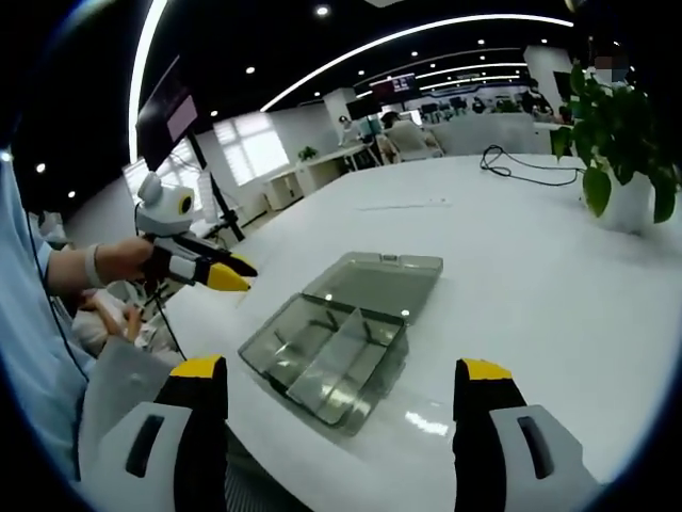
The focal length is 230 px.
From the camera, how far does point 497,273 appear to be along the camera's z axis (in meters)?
0.25

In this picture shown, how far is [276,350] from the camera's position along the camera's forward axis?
10.66 inches

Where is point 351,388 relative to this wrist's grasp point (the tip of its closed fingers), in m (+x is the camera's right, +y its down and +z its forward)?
(0.005, 0.065, 0.073)

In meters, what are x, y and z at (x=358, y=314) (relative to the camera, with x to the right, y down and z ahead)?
(0.017, 0.054, 0.224)

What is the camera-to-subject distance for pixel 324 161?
3.48m

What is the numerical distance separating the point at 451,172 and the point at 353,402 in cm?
77.7

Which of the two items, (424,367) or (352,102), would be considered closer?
(424,367)

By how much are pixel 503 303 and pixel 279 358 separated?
0.28 metres

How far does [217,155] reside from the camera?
394.8 centimetres

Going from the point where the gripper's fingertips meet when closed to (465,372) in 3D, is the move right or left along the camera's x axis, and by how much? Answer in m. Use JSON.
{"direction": "right", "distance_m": 0.055}

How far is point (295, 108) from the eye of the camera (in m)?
4.87

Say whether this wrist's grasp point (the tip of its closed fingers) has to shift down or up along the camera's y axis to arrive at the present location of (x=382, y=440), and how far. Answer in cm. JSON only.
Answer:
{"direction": "down", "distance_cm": 8.9}

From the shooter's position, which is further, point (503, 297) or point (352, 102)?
point (352, 102)

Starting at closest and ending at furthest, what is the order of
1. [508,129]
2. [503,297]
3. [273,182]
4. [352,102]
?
[503,297], [508,129], [352,102], [273,182]

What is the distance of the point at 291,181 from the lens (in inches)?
180.97

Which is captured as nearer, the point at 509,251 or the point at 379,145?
the point at 509,251

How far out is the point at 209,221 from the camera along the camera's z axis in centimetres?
92.9

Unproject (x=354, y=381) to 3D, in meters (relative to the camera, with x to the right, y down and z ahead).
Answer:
(0.013, 0.122, 0.205)

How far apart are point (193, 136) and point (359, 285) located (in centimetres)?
105.3

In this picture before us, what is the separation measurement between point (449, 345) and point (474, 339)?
0.092 ft

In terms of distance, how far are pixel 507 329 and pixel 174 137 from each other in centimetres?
114.7

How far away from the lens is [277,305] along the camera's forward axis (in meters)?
0.37

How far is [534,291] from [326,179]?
13.180 feet

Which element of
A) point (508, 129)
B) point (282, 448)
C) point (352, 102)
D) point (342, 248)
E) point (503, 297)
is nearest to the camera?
point (282, 448)

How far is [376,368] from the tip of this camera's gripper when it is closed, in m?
0.05

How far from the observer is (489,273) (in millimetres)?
255

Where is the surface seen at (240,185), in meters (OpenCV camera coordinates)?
(-2.208, -1.647, 4.379)
